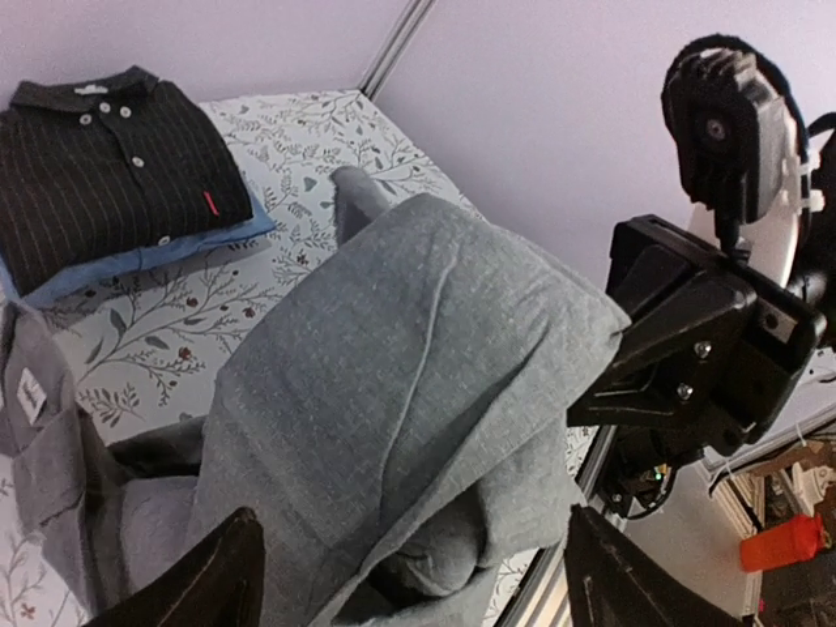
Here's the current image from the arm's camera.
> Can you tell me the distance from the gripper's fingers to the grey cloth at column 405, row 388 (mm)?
40 mm
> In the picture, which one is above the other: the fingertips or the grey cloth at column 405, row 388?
the grey cloth at column 405, row 388
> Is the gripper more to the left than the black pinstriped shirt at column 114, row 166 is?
no
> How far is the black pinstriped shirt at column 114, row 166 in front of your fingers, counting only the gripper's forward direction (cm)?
25.5 cm
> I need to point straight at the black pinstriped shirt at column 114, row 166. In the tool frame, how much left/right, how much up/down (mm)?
248 mm to the left, then 64 mm up
